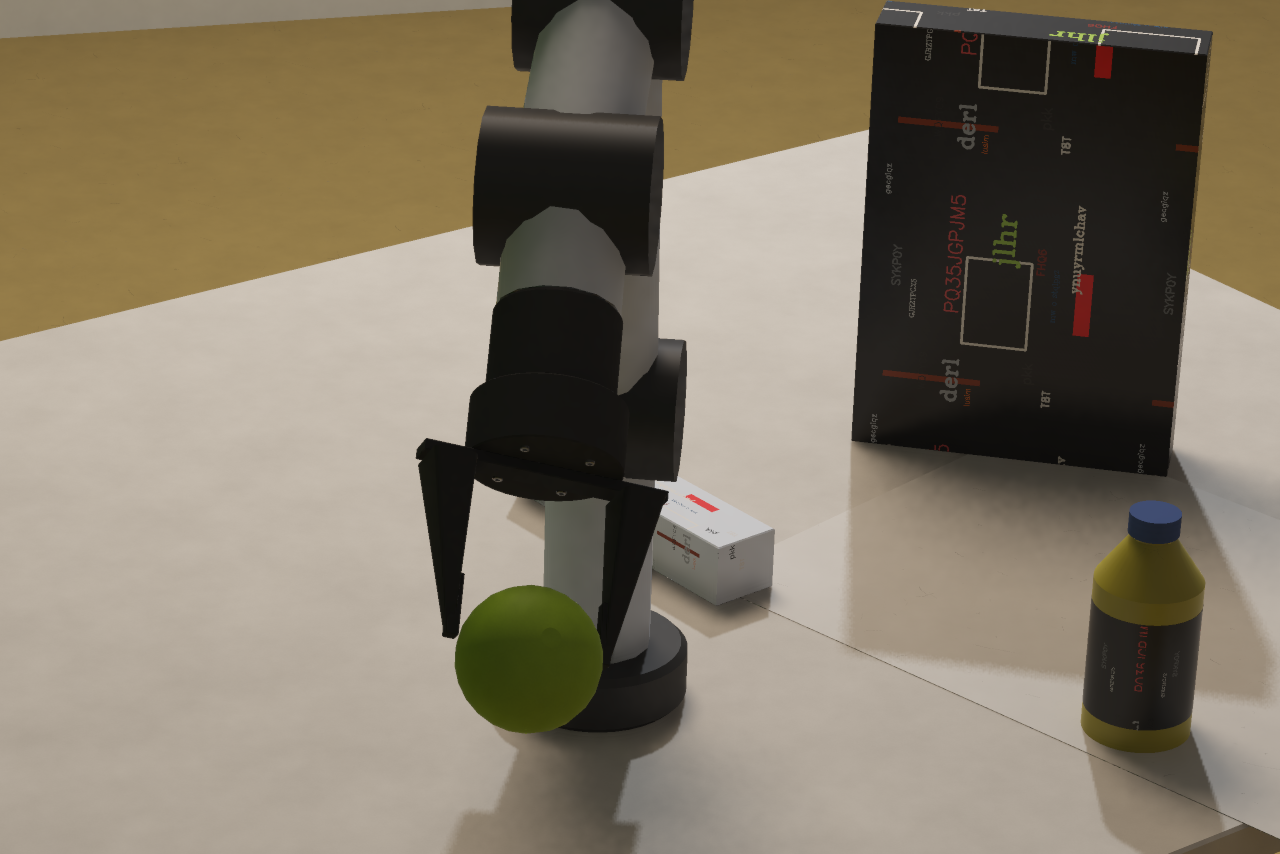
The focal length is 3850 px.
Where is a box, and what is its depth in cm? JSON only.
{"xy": [1028, 235], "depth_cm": 252.1}
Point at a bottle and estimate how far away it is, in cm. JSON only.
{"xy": [1143, 637], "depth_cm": 220.0}
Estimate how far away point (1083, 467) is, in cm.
258.1
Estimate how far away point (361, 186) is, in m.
4.95
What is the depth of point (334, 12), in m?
5.54
